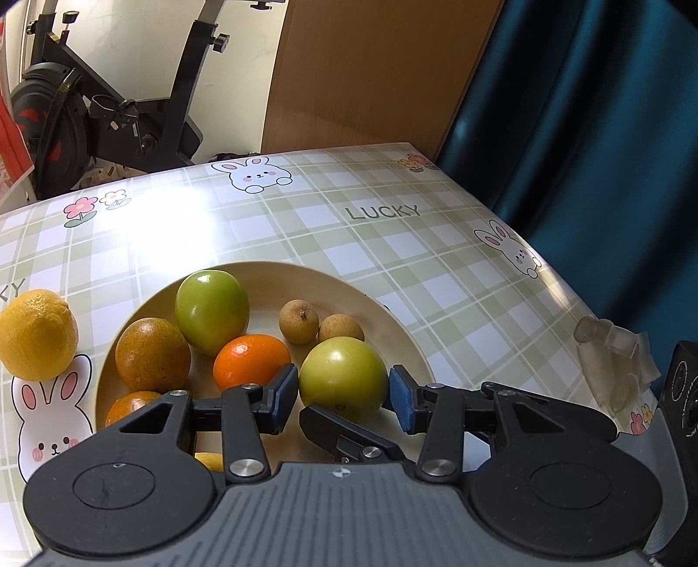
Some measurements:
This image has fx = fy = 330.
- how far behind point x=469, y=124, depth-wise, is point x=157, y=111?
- Something like 0.229 meters.
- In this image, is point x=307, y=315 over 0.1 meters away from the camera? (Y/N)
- Y
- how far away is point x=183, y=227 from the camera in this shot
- I'd say 0.254 meters.
